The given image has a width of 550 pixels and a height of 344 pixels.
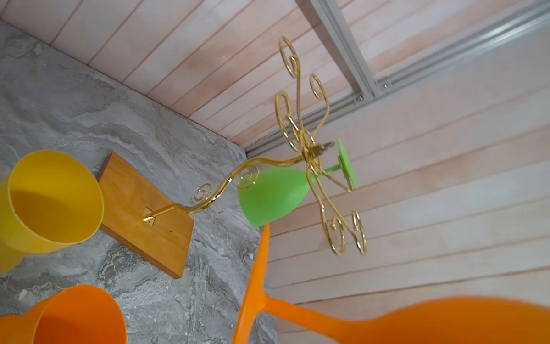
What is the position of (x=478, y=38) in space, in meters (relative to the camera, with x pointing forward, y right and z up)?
(0.797, 0.421, 0.264)

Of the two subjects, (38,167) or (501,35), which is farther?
(501,35)

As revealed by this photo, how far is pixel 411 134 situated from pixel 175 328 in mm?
686

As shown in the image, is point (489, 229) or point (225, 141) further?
point (225, 141)

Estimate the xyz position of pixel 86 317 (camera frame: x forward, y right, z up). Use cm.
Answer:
(26.2, -18.3, -13.2)

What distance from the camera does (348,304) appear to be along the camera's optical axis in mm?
823

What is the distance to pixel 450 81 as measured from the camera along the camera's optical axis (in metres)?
0.834

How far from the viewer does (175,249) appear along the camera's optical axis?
53.9 centimetres

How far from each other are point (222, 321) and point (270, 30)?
55.9cm

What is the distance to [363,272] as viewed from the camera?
0.824 meters

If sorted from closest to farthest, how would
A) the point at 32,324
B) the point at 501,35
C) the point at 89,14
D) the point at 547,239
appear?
the point at 32,324 → the point at 89,14 → the point at 547,239 → the point at 501,35

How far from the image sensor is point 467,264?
0.747 m

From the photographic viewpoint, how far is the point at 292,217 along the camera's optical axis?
3.056ft

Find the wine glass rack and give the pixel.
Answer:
[313,149]

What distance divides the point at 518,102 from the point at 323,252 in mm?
506

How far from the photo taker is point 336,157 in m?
0.912

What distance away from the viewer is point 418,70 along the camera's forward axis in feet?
2.761

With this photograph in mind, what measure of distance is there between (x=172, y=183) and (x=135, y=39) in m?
0.264
